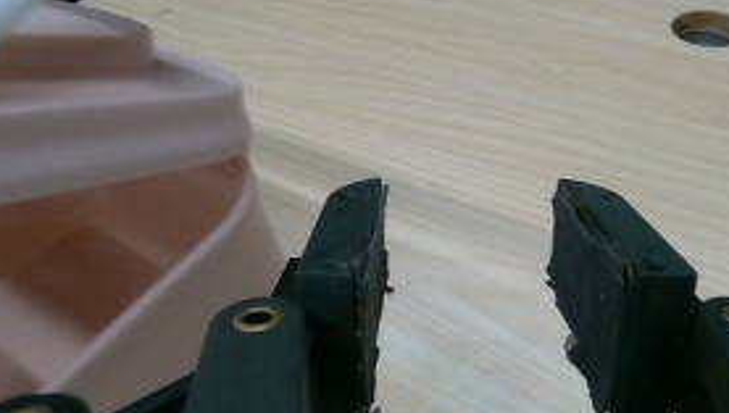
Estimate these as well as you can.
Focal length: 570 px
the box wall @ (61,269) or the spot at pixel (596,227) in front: The spot at pixel (596,227)
